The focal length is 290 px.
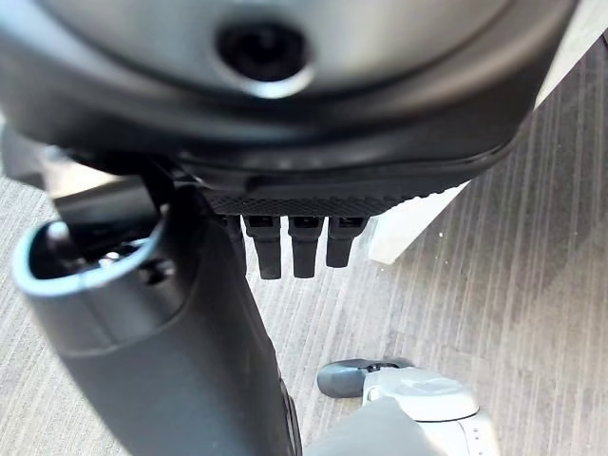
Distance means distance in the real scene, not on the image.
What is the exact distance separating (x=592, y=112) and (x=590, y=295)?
0.44 meters

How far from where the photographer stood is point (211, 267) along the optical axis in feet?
0.20

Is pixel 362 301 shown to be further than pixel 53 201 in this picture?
Yes

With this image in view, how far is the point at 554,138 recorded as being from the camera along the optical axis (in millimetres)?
674

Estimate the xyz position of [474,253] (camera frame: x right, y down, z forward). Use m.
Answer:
(0.376, 0.034, 0.630)

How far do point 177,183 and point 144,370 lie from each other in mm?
37

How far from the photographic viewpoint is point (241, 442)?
2.76 inches

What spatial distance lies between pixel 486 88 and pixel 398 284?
620 mm

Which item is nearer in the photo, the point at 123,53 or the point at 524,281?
the point at 123,53

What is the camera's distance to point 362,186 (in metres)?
0.07

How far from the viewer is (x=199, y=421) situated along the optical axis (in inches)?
2.42

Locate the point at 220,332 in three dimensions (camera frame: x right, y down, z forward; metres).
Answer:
(-0.018, 0.021, 0.063)

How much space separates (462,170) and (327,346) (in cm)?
60.9

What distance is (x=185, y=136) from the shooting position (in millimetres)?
52

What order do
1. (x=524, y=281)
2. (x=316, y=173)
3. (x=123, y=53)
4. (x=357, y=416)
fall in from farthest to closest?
(x=524, y=281), (x=357, y=416), (x=316, y=173), (x=123, y=53)

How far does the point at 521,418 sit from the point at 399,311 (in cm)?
30.2

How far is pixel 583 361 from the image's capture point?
56.9 cm

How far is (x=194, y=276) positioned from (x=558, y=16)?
77 millimetres

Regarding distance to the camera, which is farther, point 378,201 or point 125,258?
point 378,201

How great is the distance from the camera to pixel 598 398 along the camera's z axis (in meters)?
0.55

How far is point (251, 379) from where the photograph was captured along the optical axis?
0.07m

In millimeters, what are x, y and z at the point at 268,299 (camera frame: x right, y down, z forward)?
(-81, 143, 662)

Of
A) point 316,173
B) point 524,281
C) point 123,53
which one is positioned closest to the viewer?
point 123,53
